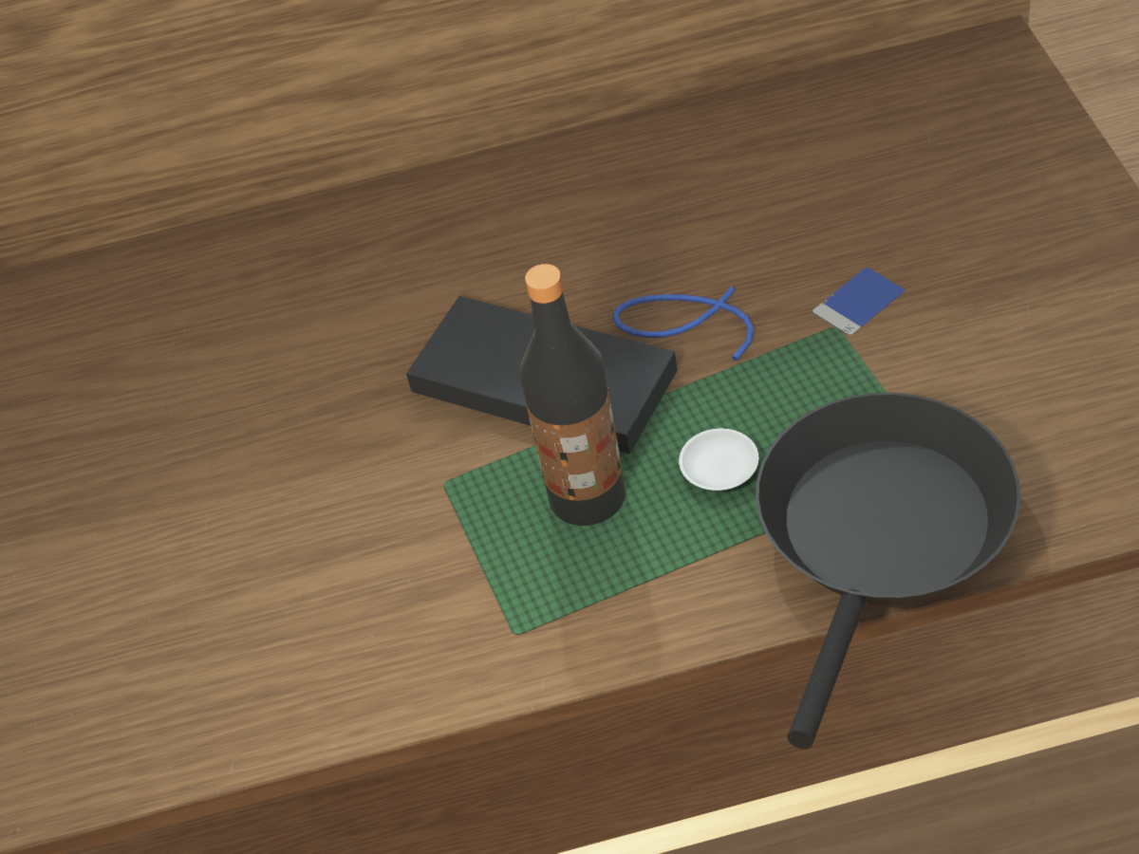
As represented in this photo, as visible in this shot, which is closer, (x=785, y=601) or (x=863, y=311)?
(x=785, y=601)

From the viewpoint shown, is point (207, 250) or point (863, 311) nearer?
point (863, 311)

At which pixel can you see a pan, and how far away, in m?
[882, 511], 1.649 m

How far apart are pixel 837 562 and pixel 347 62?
0.794 metres

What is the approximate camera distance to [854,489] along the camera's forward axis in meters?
1.670

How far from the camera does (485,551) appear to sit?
1.686 meters

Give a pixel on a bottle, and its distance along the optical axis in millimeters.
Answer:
[569,409], 1561 millimeters

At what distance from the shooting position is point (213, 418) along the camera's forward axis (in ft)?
6.068

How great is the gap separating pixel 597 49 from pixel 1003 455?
2.307 ft

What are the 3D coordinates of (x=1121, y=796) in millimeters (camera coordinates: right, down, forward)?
(412, 276, 1309)

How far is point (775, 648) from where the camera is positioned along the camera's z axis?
62.02 inches

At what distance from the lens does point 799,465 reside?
1.686 m

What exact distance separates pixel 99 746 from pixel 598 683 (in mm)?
461

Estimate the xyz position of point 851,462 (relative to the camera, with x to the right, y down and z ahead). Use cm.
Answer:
(27.3, 3.4, 169.1)

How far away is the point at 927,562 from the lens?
1605mm

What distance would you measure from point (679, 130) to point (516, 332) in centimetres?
38.1

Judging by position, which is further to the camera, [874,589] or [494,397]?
[494,397]

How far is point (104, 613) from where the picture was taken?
5.579 ft

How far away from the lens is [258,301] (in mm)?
1958
